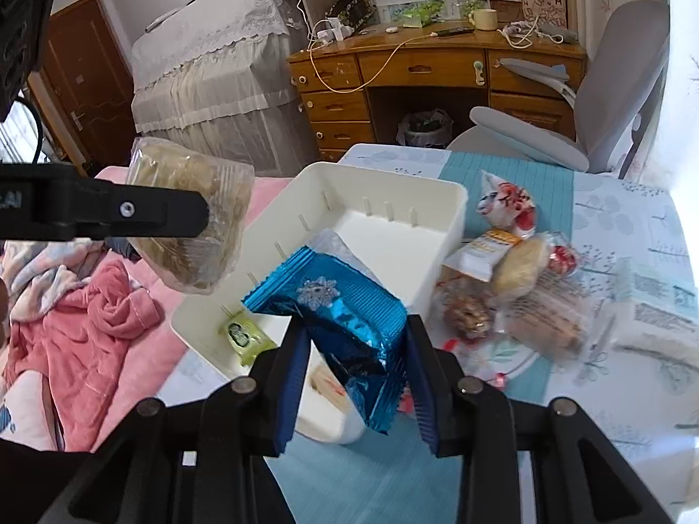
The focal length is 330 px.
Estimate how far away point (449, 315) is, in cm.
33.5
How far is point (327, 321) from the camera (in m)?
0.107
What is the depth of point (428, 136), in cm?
149.5
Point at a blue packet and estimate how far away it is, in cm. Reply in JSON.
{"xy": [352, 319], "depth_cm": 10.8}
